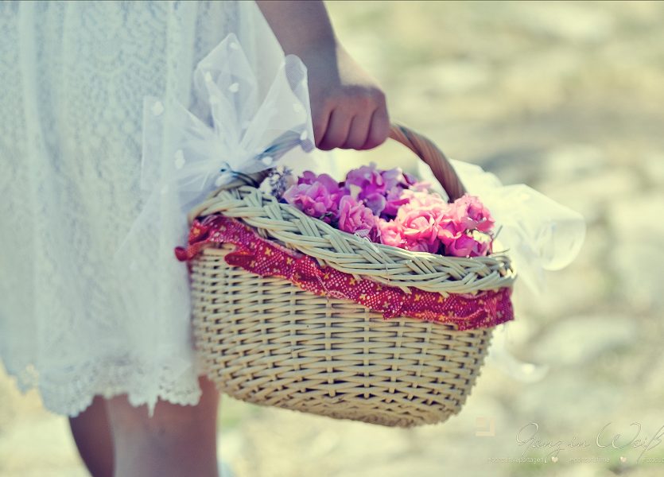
**Question:** Tell me the distance from the viewpoint to the wicker basket at <337, 331>. No need to be exact.
**Answer:** 1102 millimeters

**Question:** Tell me the distance from the viewpoint to the basket rim at <356, 247>. No need to be exact.
**Answer:** 1081 millimeters

**Question:** Tell me the distance from the viewpoint to the red fabric trim at <342, 281>. No need to be exact.
**Answer:** 1085 millimeters

**Question:** Tell me the distance from the viewpoint to the spot at pixel <177, 217>. No need to be exact.
**Answer:** 1161 millimeters

**Question:** Tell me the distance from the viewpoint to the spot at pixel <170, 15>. No need to be exact.
**Answer:** 1165 millimeters

**Question:** Tell me the distance from the viewpoint to the spot at pixel <304, 234>. No need to be exact.
**Answer:** 1091 millimeters

**Question:** depth from camera for the spot at pixel <522, 230>
No need to be exact.
**Answer:** 1247 millimeters

**Question:** Checking: how far is the red fabric trim at <342, 281> from the basket rim at <356, 247>? No need to be exact.
**Answer:** 29 millimeters

